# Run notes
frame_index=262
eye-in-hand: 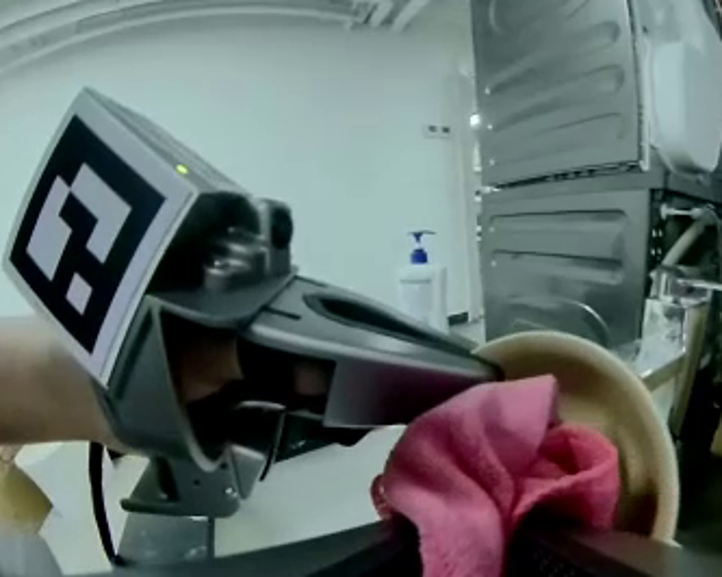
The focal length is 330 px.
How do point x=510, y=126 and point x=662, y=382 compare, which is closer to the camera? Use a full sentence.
Of point x=510, y=126 and point x=662, y=382, nearest the camera position is point x=662, y=382.
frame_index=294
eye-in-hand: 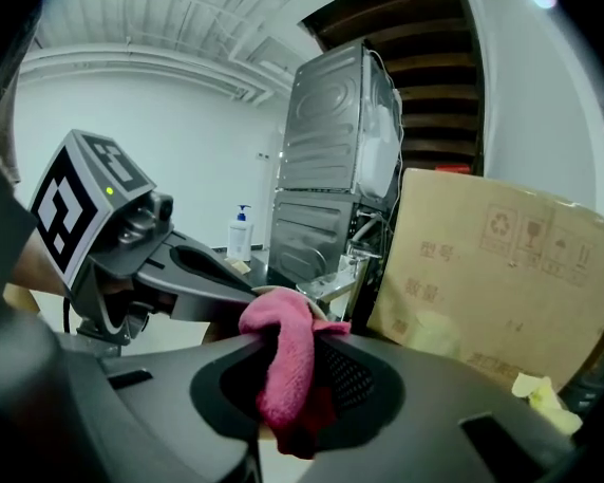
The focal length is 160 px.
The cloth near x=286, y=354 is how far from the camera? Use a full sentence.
Along the camera's viewing axis, the cloth near x=286, y=354 is 3.2 inches out.
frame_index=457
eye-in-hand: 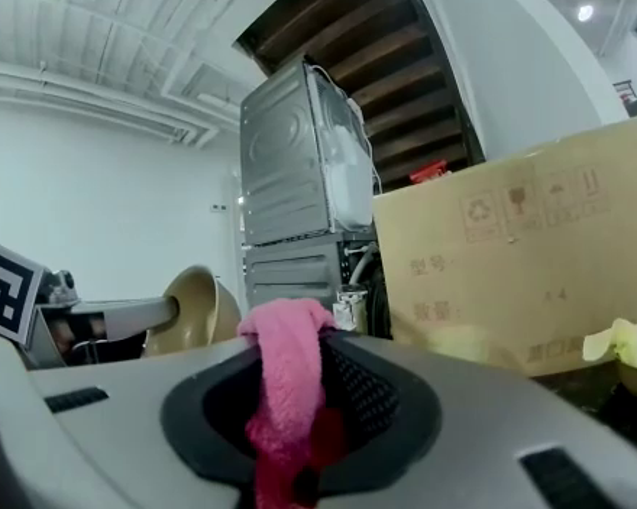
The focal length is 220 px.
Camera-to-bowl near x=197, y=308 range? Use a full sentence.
The camera depth at the bowl near x=197, y=308 is 8.3 inches.
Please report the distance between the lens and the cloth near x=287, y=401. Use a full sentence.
In this image, the depth of the cloth near x=287, y=401 is roughly 3.4 inches.
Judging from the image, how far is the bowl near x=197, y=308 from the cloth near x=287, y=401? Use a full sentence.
The direct distance between the bowl near x=197, y=308 and the cloth near x=287, y=401 works out to 6.6 inches.
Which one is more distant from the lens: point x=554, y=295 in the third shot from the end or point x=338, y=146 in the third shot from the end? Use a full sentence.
Looking at point x=554, y=295 in the third shot from the end and point x=338, y=146 in the third shot from the end, the one further back is point x=338, y=146 in the third shot from the end.
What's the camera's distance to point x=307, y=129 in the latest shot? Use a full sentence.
The distance between the lens and point x=307, y=129 in the latest shot is 29.4 inches.
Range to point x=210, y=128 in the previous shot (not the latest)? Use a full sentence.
The distance between the lens and point x=210, y=128 in the previous shot (not the latest) is 64.1 inches.
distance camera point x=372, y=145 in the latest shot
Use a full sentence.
The camera depth at point x=372, y=145 in the latest shot is 73.0 inches.
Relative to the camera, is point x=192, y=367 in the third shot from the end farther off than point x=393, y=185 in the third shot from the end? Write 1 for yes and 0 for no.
0
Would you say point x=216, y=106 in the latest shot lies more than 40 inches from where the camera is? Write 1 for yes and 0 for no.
1
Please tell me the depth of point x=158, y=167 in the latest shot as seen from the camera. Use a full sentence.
From the lens, point x=158, y=167 in the latest shot is about 71.7 inches away.
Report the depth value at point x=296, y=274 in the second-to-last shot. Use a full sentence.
From where the picture was taken, point x=296, y=274 in the second-to-last shot is about 32.7 inches away.
